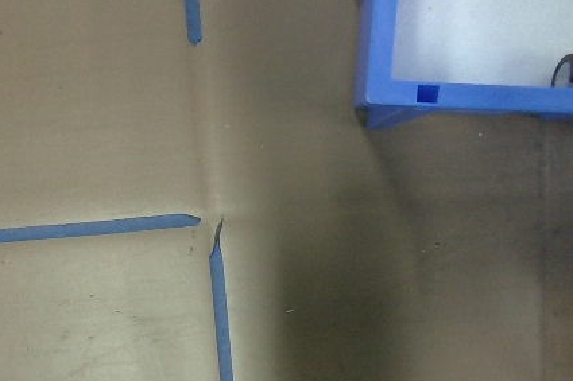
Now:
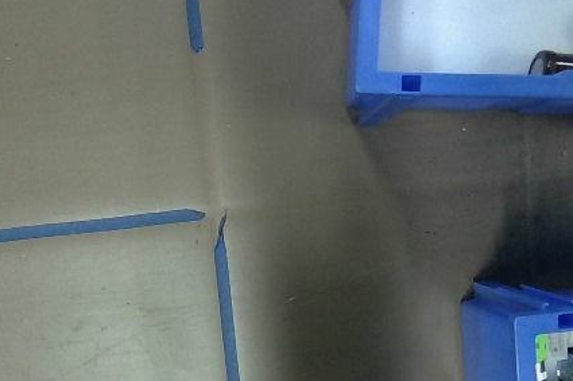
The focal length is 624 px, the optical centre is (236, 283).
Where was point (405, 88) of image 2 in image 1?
[420, 99]
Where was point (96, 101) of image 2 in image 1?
[86, 96]
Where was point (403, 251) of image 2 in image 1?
[411, 263]
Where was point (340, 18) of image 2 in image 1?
[350, 11]
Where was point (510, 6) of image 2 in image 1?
[535, 1]
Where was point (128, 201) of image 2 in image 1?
[119, 204]
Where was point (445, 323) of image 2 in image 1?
[453, 340]
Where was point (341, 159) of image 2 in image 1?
[348, 164]
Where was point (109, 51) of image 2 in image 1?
[101, 42]
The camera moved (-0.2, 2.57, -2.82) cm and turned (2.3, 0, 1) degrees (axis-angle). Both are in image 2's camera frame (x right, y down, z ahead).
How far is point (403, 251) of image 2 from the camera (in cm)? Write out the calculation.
Match in image 1: (411, 263)
Lens distortion: small
Corrected for the turn = (411, 263) rotated by (-2.3, 0, -1) degrees = (411, 285)
Parallax in y = 285 - 251 = 34 px
Pixels from centre = 285 - 283 = 2 px
Depth = (focal length * move down - pixels from centre * move ahead) / parallax = (624 * 2.57 - 2 * (-2.82)) / 34 = (1603.68 - (-5.64)) / 34 = 1609.32 / 34 = 47.3 cm
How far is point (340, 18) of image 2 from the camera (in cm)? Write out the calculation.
Match in image 1: (350, 11)
Lens distortion: small
Corrected for the turn = (350, 11) rotated by (-2.3, 0, -1) degrees = (344, 38)
Parallax in y = 38 - 18 = 20 px
Pixels from centre = 38 - 283 = -245 px
Depth = (focal length * move down - pixels from centre * move ahead) / parallax = (624 * 2.57 - (-245) * (-2.82)) / 20 = (1603.68 - 690.9) / 20 = 912.78 / 20 = 45.6 cm
